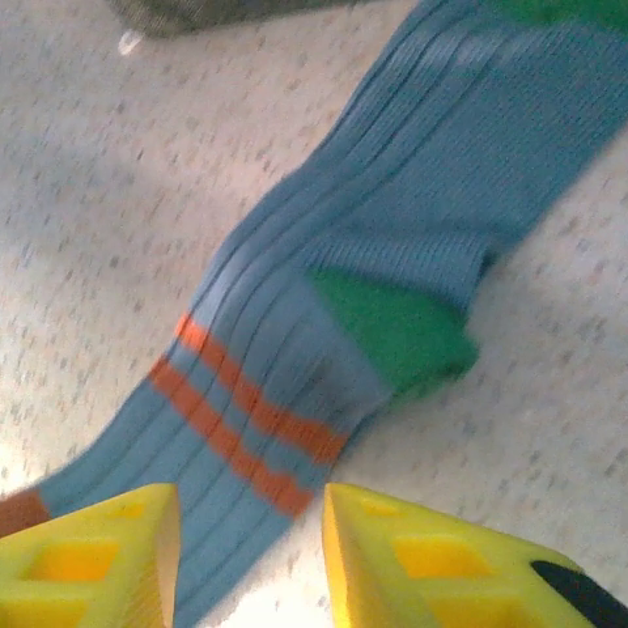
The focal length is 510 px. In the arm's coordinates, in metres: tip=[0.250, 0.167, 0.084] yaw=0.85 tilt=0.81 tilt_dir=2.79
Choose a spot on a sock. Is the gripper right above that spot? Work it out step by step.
Sock: pixel (483, 110)
Going straight down, the gripper lands at: (333, 490)
Gap right in the picture ≈ 0.056 m
Gap up in the picture ≈ 0.113 m
Picture right, in the arm's axes = (cos(yaw), sin(yaw)) = (cos(0.85), sin(0.85)) = (0.660, 0.751)
Picture up, in the arm's axes = (-sin(yaw), cos(yaw)) = (-0.751, 0.660)
Move = gap right × picture right + gap up × picture up = 0.056 × (0.660, 0.751) + 0.113 × (-0.751, 0.660) = (-0.048, 0.117) m
Goal = tip + move = (0.250, 0.167) + (-0.048, 0.117) = (0.202, 0.284) m
Length of the move = √((-0.048)² + 0.117²) = 0.126 m
Lined up (within 0.02 m)? 0.126 ≥ 0.02, so no
